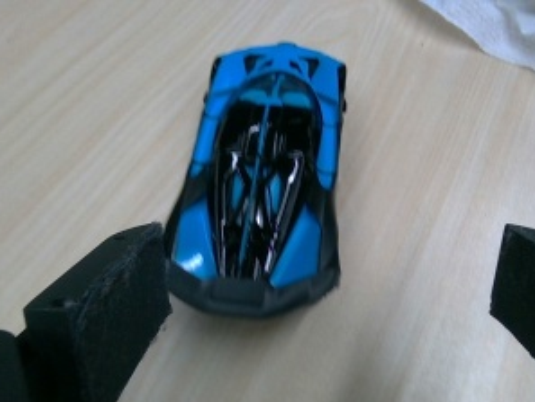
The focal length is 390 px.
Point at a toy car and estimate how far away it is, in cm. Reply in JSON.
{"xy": [251, 226], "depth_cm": 14.5}
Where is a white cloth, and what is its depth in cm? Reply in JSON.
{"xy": [516, 29], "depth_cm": 23.2}
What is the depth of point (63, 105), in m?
0.216
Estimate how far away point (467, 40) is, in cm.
23.1
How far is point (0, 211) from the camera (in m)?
0.185
